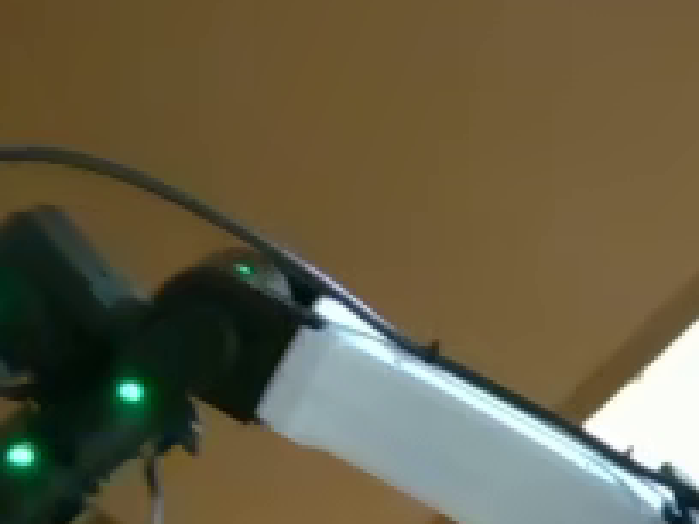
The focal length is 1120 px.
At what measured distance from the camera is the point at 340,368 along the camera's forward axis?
0.484m

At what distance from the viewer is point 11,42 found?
0.950 meters

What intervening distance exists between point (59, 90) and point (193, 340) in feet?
1.812

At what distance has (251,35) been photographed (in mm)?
954

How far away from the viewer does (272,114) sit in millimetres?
973

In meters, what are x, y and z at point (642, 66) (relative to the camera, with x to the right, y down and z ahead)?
(0.234, -0.155, 0.961)

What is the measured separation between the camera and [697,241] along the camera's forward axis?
101.0 cm

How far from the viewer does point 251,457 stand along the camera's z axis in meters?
1.054

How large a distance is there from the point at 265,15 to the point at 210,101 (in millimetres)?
84

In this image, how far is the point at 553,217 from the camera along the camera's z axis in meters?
1.002

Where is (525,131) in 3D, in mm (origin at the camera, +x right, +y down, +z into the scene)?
(145, -107, 979)

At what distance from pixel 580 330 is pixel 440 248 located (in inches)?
5.93

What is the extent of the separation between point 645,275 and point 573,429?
525 mm

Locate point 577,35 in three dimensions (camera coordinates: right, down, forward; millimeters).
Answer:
(180, -180, 954)

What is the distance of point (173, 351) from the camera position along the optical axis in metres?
0.477

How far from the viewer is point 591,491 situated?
48.3 centimetres
